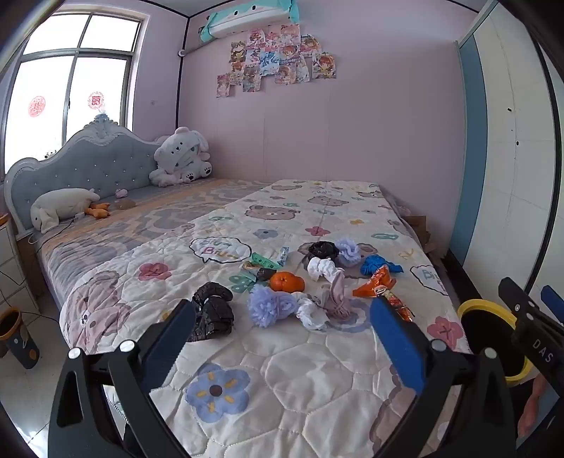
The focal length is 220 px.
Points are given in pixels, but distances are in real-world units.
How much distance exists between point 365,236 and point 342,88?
4.881ft

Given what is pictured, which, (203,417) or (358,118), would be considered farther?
(358,118)

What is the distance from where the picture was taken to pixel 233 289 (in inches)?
16.15

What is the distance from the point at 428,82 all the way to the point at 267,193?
1.679m

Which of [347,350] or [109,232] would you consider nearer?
[347,350]

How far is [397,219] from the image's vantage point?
914 mm

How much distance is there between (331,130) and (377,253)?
144.0 centimetres

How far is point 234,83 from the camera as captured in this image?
5.691ft

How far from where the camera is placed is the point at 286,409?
7.14 inches

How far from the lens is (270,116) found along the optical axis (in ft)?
5.805

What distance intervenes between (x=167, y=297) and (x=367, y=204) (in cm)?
112.1

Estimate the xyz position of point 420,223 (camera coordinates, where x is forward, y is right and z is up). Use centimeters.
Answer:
(139.6, 104.1, 11.9)

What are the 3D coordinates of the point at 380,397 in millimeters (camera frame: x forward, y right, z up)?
(184, 115, -184)

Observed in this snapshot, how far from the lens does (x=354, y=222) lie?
845 mm

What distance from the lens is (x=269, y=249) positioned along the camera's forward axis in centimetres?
59.1

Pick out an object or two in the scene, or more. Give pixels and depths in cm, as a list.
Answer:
- bed (317, 370): 23.2 cm
- black crumpled bag (211, 311): 29.3 cm

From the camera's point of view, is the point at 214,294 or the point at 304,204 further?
the point at 304,204

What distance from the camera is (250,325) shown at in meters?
0.309
